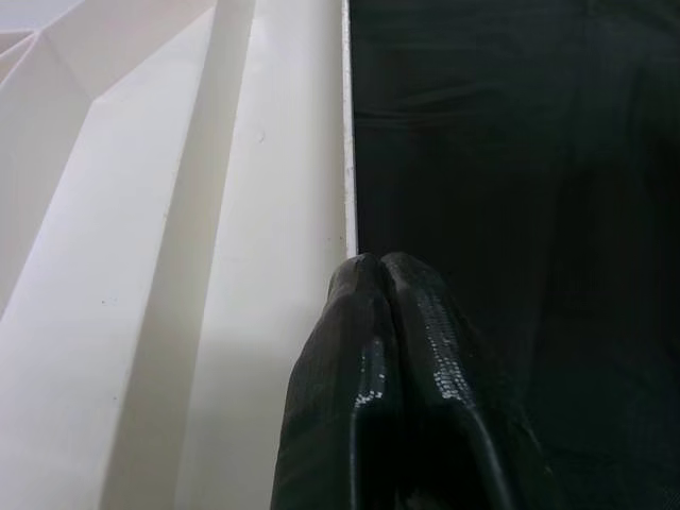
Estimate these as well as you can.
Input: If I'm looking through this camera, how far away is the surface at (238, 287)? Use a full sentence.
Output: The surface at (238, 287) lies at roughly 14.2cm from the camera.
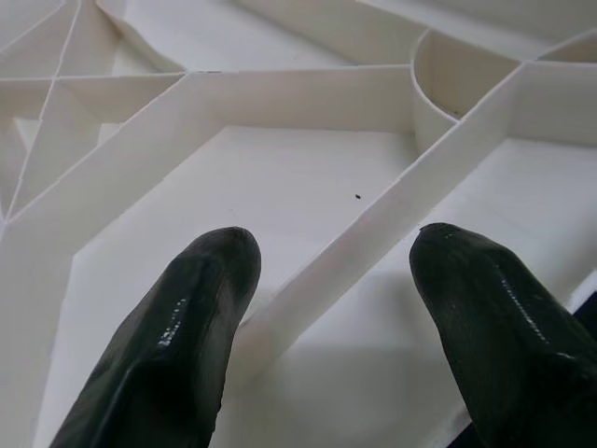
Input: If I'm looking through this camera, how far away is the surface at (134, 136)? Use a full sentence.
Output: The surface at (134, 136) lies at roughly 16.7cm from the camera.
